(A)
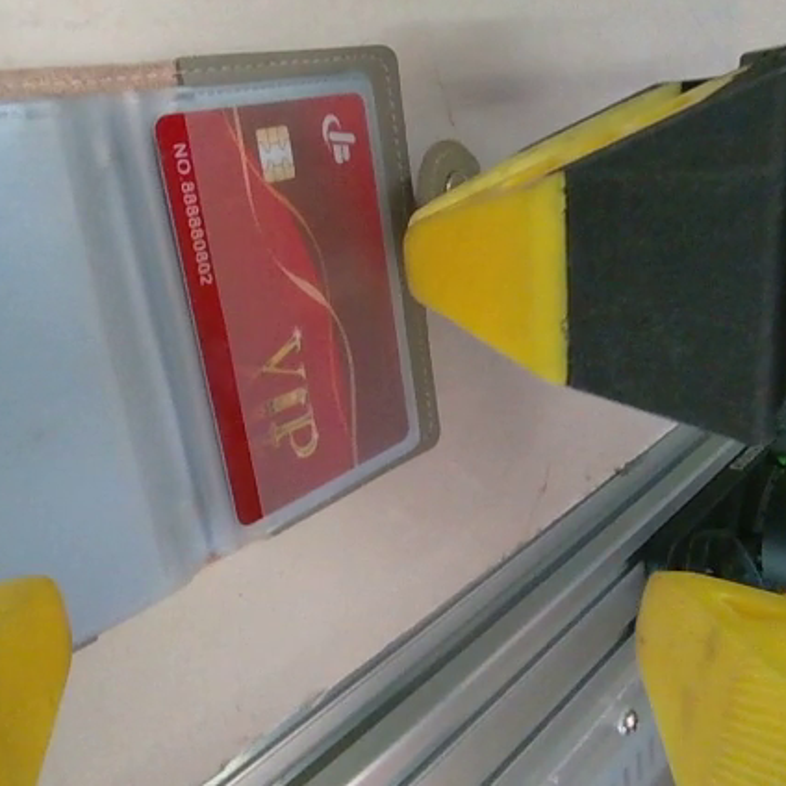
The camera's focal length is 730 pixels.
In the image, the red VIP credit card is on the left.
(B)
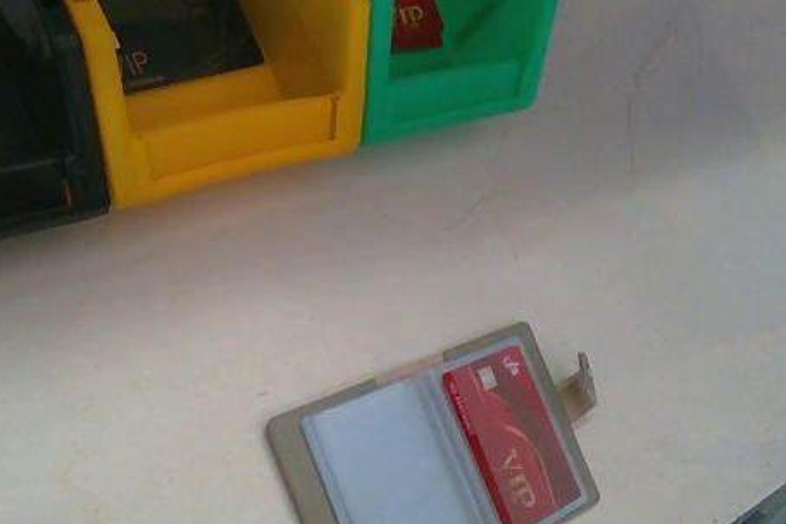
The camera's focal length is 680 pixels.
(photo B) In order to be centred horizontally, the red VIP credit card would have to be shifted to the left.
